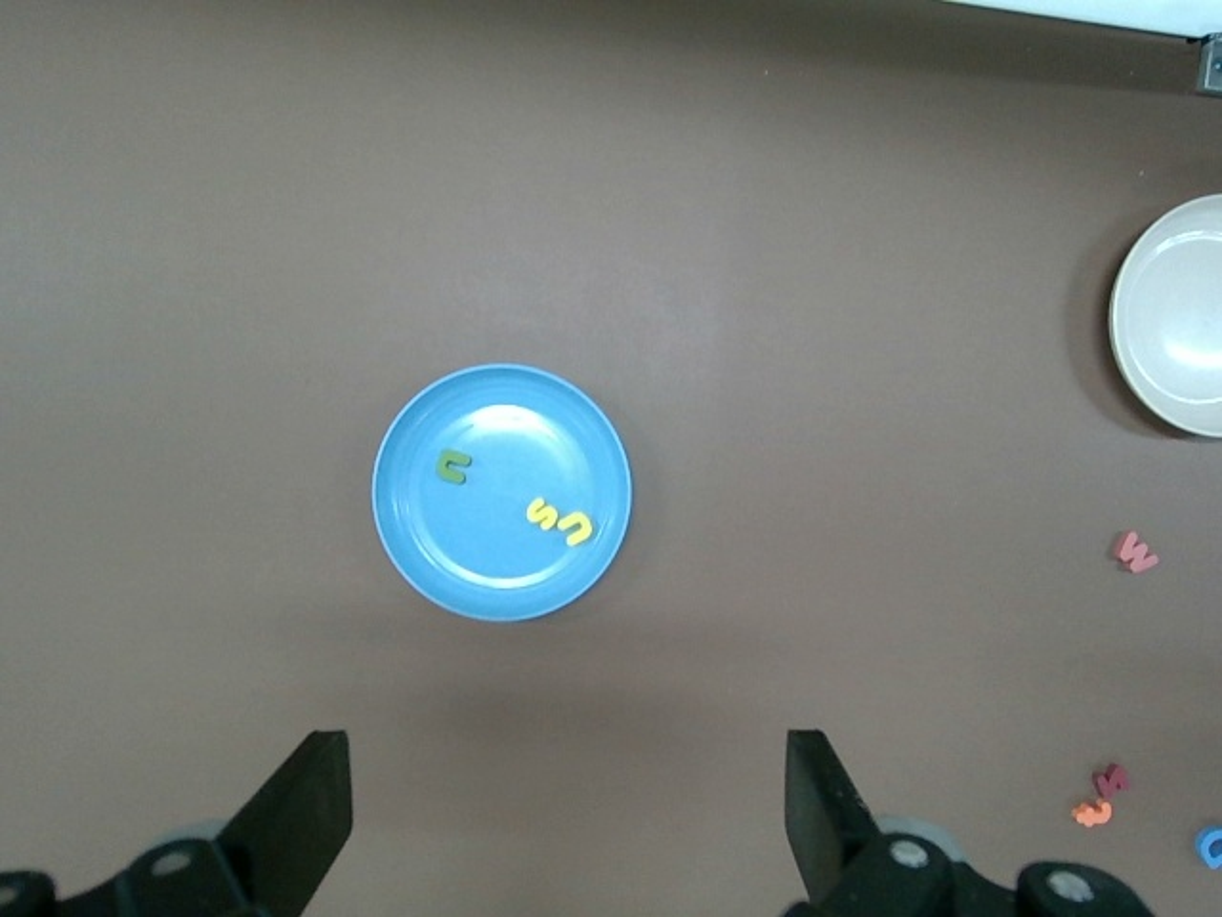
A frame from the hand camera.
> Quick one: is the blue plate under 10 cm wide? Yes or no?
No
